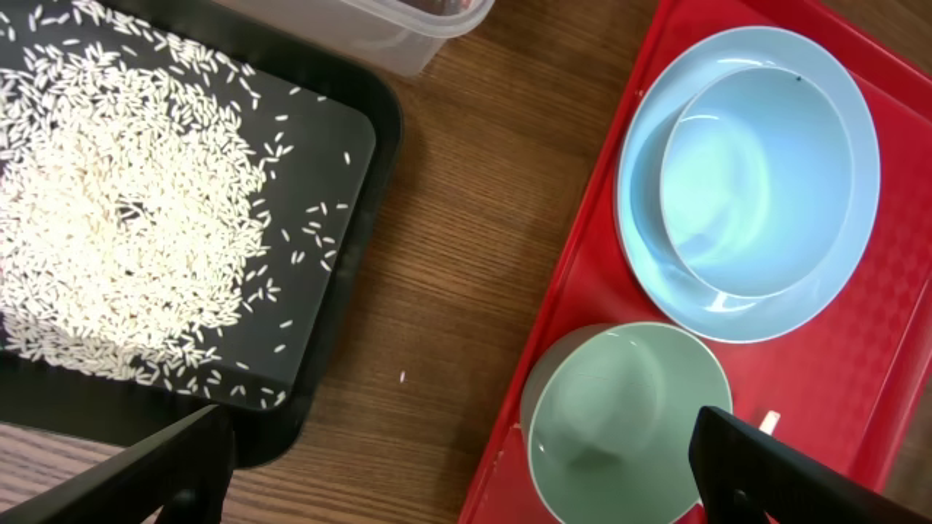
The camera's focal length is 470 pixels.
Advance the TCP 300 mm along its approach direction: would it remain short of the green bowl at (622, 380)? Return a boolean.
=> False
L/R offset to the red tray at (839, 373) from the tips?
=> 266 mm right
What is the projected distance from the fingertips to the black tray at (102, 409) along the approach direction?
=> 89 mm
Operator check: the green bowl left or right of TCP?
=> Right
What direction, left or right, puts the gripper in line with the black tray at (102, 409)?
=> Left
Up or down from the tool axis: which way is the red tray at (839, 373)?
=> Down
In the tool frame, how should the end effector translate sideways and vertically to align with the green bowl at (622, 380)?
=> 96 mm right; 119 mm down
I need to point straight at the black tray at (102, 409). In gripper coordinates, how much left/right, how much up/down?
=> 164 mm left; 80 mm down
